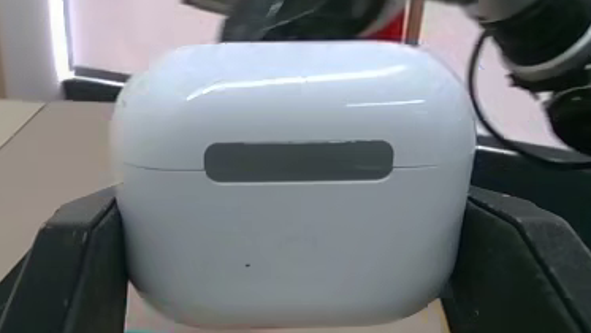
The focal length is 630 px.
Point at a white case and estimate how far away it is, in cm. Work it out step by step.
Pixel: (273, 210)
Opposite edges: (118, 186), (468, 182)
Apparent span = √((468 - 118)² + (186 - 182)²) = 350 px
Real span ≈ 4.8 cm
Depth = focal length · real span / apparent span = 630 · 4.8 / 350 = 8.6 cm
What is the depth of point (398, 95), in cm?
8.1
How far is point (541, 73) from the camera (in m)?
0.36
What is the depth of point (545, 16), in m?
0.34
